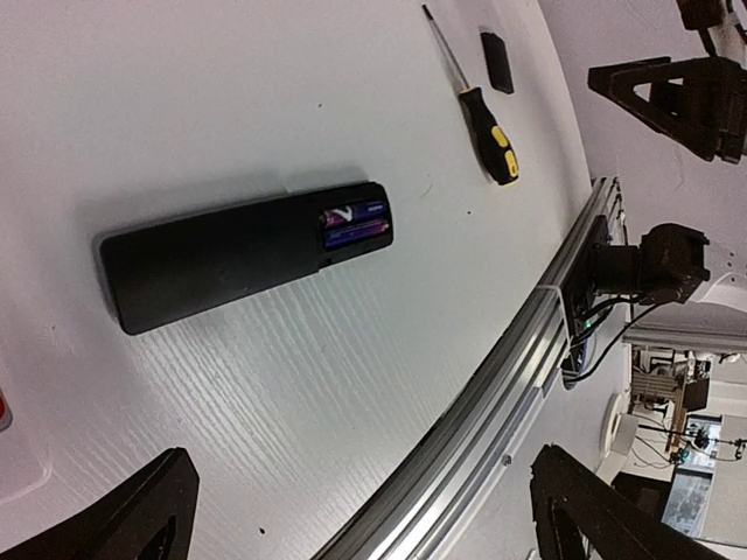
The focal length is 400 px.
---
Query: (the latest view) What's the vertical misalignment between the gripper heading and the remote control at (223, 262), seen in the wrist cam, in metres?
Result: I'd say 0.025 m up.
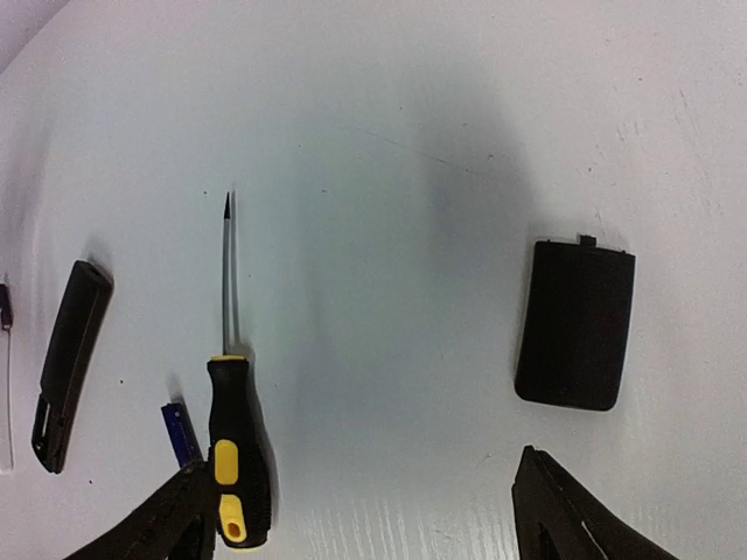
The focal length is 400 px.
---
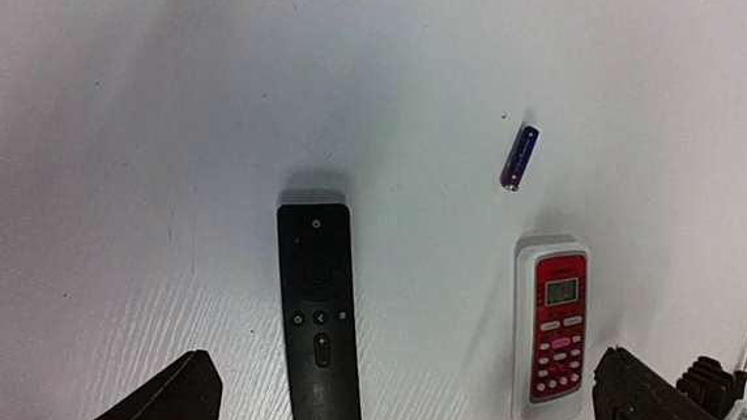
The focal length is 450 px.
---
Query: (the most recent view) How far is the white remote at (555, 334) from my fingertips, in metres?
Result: Distance is 0.206 m.
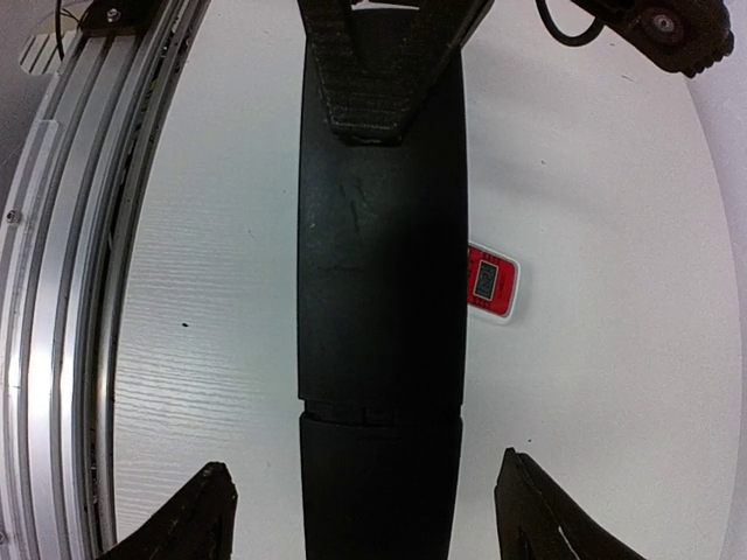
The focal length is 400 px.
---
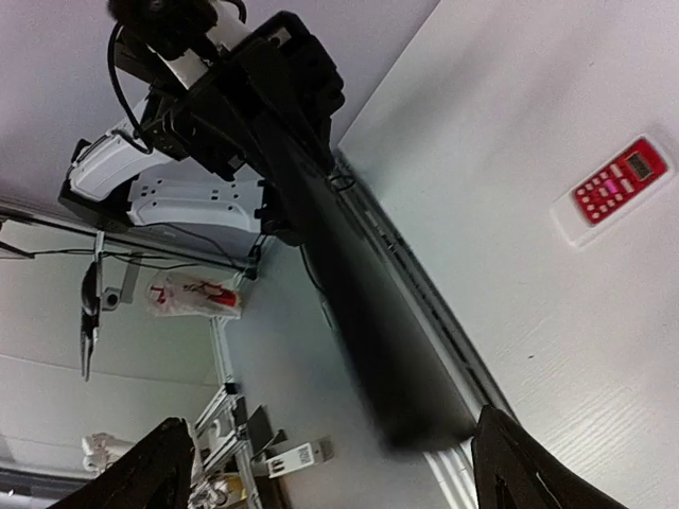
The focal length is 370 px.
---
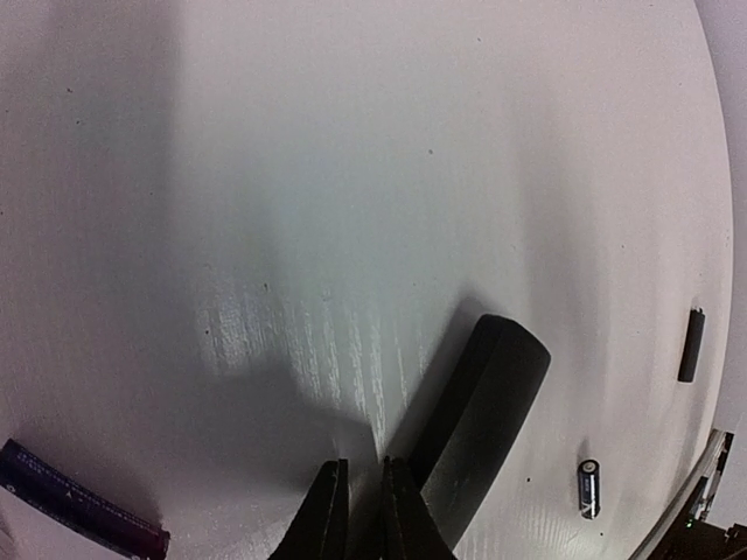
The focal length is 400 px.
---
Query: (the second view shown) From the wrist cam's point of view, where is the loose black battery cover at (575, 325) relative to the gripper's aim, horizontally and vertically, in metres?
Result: 0.074 m right and 0.019 m up to line up with the loose black battery cover at (575, 325).
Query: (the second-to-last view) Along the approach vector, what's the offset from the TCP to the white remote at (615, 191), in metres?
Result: Roughly 0.204 m.
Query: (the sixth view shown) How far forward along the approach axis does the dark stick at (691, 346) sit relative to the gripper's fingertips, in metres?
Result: 0.126 m in the pointing direction.
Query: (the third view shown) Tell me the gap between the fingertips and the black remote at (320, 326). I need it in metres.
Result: approx 0.140 m
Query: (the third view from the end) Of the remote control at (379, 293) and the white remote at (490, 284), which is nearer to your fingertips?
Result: the remote control
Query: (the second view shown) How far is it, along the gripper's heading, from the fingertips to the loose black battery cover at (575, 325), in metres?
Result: Estimated 0.044 m.
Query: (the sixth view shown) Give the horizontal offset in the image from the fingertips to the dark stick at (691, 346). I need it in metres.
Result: 0.256 m right or so.
